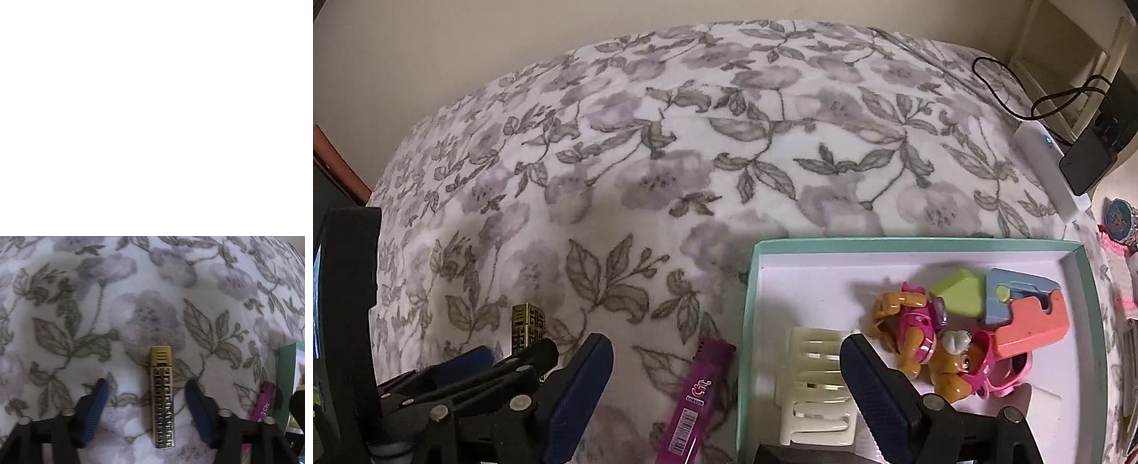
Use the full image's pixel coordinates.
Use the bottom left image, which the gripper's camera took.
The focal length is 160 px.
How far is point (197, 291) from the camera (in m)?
0.157
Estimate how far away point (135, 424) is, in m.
0.119
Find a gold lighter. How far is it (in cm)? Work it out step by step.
Location: (163, 398)
Edges: (151, 397), (173, 397)
Apparent size = 173 - 151 = 22 px
True size ≈ 1.6 cm
Distance from the camera = focal length · true size / apparent size = 160 · 1.6 / 22 = 11.6 cm
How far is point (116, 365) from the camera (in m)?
0.131
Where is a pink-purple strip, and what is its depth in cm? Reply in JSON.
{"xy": [264, 402], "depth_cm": 12.2}
